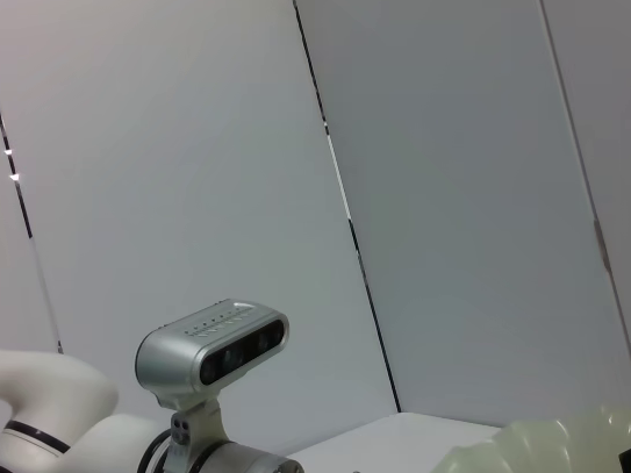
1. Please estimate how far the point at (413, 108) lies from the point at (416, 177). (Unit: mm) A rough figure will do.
~80 millimeters
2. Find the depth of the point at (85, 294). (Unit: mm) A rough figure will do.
The point at (85, 294) sits about 852 millimeters away.
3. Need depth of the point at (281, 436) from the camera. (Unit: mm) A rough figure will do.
It's 925 millimeters away.
